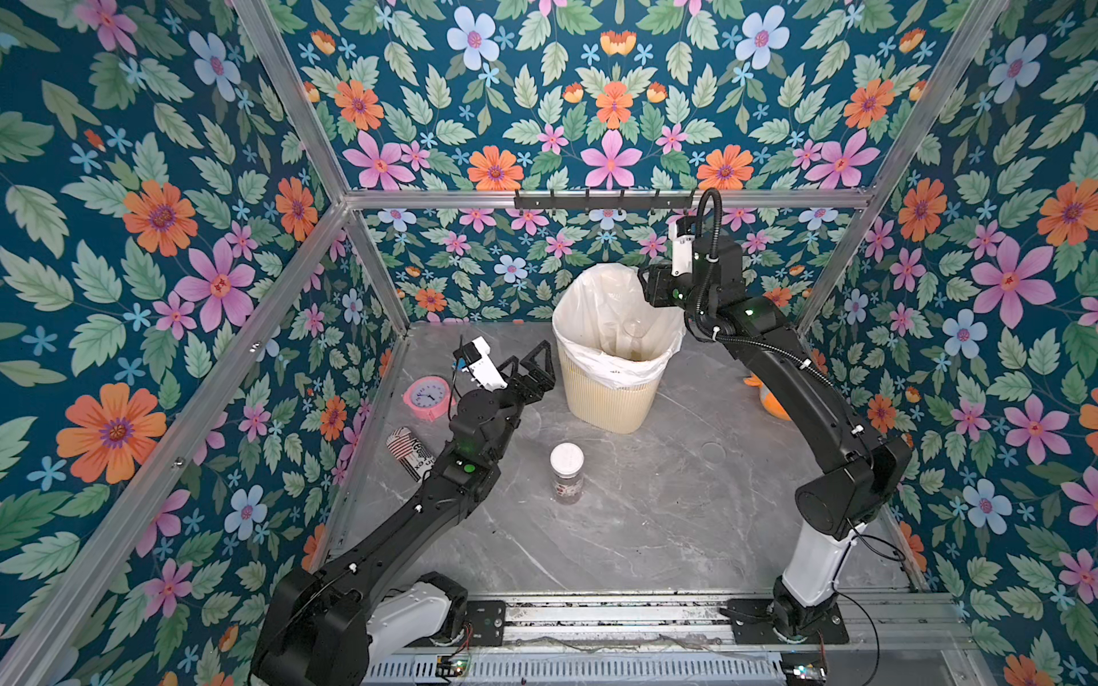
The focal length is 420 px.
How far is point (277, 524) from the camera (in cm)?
77.8
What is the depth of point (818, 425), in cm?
49.1
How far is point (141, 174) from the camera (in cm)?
54.0
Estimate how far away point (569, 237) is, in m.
1.046
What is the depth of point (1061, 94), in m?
0.596
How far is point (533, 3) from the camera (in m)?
0.687
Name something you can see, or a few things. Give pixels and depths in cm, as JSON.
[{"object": "black hook rail", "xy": [553, 201], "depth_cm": 94.5}]
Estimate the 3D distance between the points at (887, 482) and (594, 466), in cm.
57.6
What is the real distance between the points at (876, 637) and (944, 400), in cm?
44.7
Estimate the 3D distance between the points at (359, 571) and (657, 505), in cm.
60.8
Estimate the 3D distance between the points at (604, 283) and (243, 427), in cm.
71.9
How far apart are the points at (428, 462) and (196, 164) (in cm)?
63.6
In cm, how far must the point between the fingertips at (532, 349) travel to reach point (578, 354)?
8.7
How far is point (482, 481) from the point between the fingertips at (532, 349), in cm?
25.4
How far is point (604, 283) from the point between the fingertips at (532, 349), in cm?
27.4
